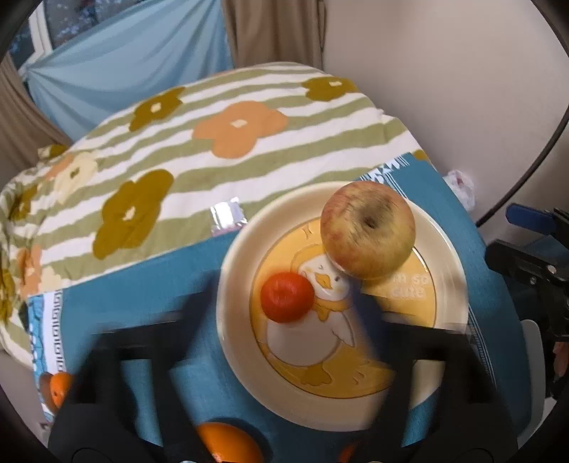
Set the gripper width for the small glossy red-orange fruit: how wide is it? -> It's about 0.040 metres across.
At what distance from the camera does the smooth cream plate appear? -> I'd estimate 0.155 metres.
